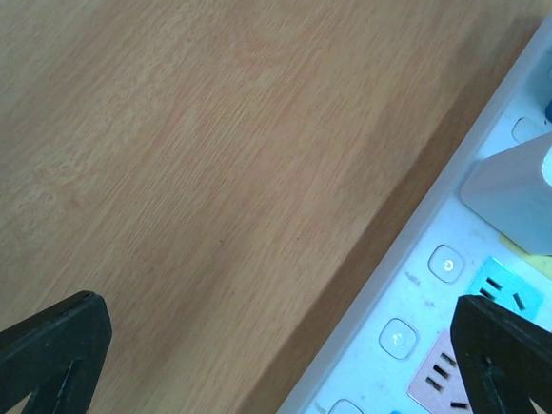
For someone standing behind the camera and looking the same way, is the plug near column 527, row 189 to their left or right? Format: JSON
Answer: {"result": "right"}
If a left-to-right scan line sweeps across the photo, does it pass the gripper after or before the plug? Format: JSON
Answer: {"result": "before"}
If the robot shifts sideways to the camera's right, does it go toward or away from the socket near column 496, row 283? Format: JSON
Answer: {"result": "toward"}
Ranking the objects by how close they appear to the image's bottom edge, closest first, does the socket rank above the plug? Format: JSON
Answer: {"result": "yes"}
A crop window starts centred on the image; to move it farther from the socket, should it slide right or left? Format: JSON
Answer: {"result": "left"}
